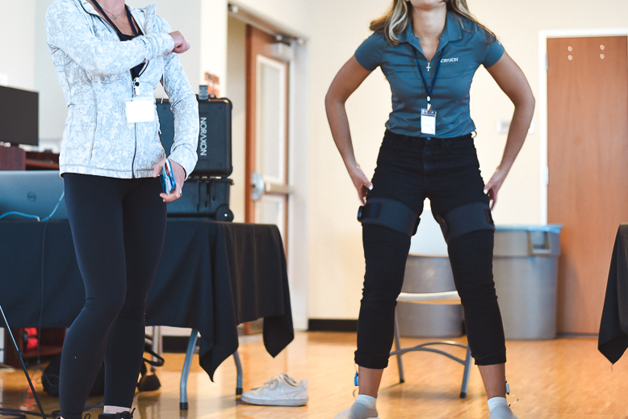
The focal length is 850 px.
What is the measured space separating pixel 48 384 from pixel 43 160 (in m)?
1.85

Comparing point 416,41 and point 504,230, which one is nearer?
point 416,41

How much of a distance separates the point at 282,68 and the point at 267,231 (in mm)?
3244

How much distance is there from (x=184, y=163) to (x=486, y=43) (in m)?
1.13

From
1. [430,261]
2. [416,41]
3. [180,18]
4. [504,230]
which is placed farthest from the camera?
[504,230]

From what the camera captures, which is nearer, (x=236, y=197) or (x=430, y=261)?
(x=430, y=261)

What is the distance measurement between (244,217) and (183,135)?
12.3 ft

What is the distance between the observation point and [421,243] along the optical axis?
15.5ft

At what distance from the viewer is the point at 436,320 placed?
5950 millimetres

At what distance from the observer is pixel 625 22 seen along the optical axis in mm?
6230

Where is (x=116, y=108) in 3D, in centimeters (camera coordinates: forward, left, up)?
(189, 45, 23)

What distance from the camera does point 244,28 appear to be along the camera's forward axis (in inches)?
251

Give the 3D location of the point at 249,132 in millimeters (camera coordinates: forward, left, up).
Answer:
(5925, 449, 537)

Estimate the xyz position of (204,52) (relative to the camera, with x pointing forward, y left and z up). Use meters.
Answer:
(4.95, 0.64, 0.92)

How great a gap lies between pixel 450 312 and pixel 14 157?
316 centimetres

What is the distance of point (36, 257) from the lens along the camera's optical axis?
9.59 feet

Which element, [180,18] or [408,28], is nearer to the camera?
[408,28]

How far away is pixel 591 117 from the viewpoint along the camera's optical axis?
6.25 meters

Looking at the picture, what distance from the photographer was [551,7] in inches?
248

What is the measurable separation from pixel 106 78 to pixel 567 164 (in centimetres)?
492

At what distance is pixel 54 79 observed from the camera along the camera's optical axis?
17.2ft

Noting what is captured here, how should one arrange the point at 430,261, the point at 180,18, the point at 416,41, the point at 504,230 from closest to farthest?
1. the point at 416,41
2. the point at 430,261
3. the point at 180,18
4. the point at 504,230

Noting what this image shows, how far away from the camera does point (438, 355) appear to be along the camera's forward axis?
4911mm
